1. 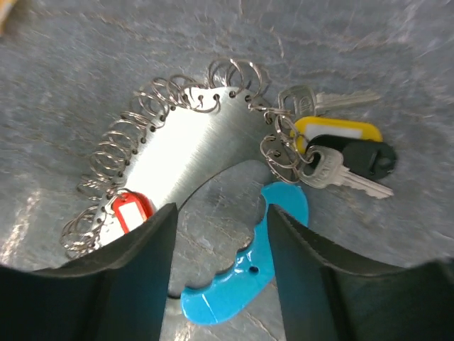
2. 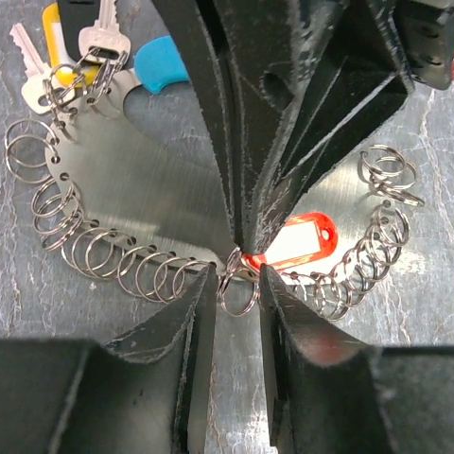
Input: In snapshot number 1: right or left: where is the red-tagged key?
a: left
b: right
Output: a
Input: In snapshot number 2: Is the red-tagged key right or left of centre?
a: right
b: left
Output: a
